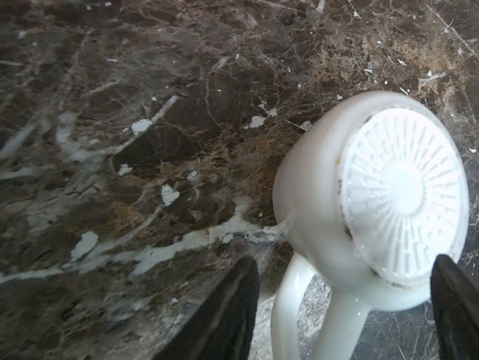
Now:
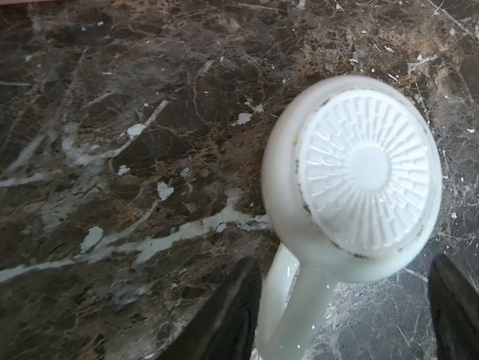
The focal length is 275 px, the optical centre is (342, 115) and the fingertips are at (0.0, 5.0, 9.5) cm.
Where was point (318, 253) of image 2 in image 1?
[356, 281]
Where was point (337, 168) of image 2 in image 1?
[376, 189]
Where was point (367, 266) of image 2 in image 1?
[403, 295]
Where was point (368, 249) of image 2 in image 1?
[404, 277]
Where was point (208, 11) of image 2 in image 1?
[225, 3]
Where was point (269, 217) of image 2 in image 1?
[302, 238]
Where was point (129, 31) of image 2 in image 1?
[140, 16]
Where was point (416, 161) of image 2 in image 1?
[448, 186]
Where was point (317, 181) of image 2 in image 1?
[357, 203]
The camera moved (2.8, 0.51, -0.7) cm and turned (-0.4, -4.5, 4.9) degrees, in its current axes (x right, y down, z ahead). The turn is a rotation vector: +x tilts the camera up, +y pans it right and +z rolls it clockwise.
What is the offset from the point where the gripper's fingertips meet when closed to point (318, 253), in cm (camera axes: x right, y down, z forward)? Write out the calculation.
In image 1: (356, 281)
Lens distortion: small
With the camera's turn undone = (356, 281) rotated by (0.4, 4.5, -4.9) degrees = (392, 277)
Parallax in x = 392 - 318 = 74 px
Pixels from centre = 392 - 342 = 50 px
Depth = (focal length * move right - pixels from centre * move ahead) / parallax = (275 * 2.8 - 50 * (-0.7)) / 74 = (770 - (-35)) / 74 = 805 / 74 = 10.9 cm
Right of the camera ~ -0.9 cm
Down from the camera ~ 5.1 cm
Offset = (right, down, depth) - fingertips = (-0.9, 5.1, 10.9) - (0.0, 5.0, 9.5) = (-0.9, 0.1, 1.4) cm
Between the fingers? maybe
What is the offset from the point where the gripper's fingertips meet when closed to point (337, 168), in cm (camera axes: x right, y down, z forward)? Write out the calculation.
In image 1: (376, 189)
Lens distortion: small
With the camera's turn undone = (376, 189) rotated by (0.4, 4.5, -4.9) degrees = (404, 184)
Parallax in x = 404 - 337 = 67 px
Pixels from centre = 404 - 342 = 62 px
Depth = (focal length * move right - pixels from centre * move ahead) / parallax = (275 * 2.8 - 62 * (-0.7)) / 67 = (770 - (-43.4)) / 67 = 813.4 / 67 = 12.1 cm
Right of the camera = (x - centre x) * depth / focal length = (337 - 342) * 12.1 / 275 = -0.2 cm
Down from the camera = (y - centre y) * depth / focal length = (168 - 115) * 12.1 / 275 = 2.3 cm
Offset = (right, down, depth) - fingertips = (-0.2, 2.3, 12.1) - (0.0, 5.0, 9.5) = (-0.2, -2.7, 2.6) cm
Between the fingers? no
